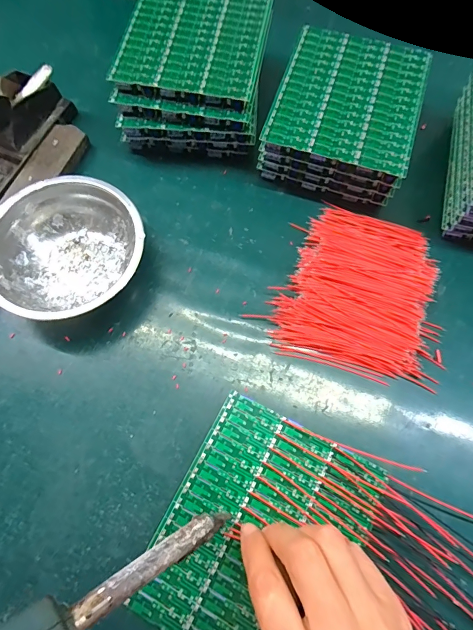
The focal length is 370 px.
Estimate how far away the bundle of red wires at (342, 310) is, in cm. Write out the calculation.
Opposite edges: (264, 315), (442, 367)
Physical span: about 15.8 cm
Span in pixels = sqrt((442 - 264)^2 + (367 - 315)^2) = 185 px
Depth = focal length * physical span / span in pixels = 370 * 15.8 / 185 = 31.6 cm
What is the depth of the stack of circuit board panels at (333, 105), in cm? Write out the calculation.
Opposite edges: (358, 36), (323, 195)
Physical span: about 15.5 cm
Span in pixels = sqrt((358 - 323)^2 + (195 - 36)^2) = 163 px
Depth = focal length * physical span / span in pixels = 370 * 15.5 / 163 = 35.2 cm
